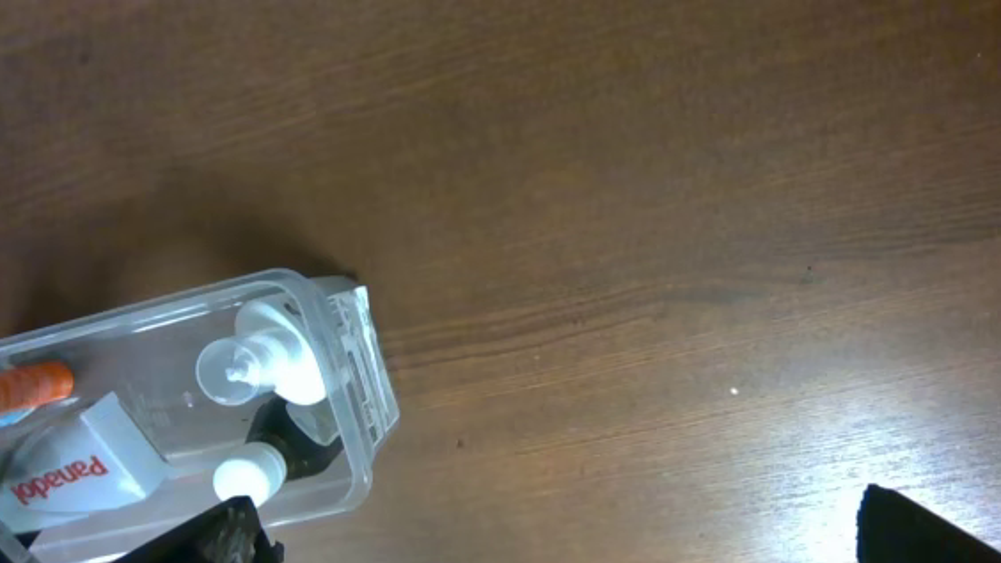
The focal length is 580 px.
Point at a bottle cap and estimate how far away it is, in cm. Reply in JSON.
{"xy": [249, 476], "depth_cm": 28.8}
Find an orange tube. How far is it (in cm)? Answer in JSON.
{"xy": [36, 384], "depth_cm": 38.4}
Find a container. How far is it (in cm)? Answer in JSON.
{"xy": [130, 348], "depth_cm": 40.7}
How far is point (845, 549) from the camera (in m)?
0.391
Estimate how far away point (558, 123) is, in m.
0.361
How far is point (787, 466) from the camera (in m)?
0.384
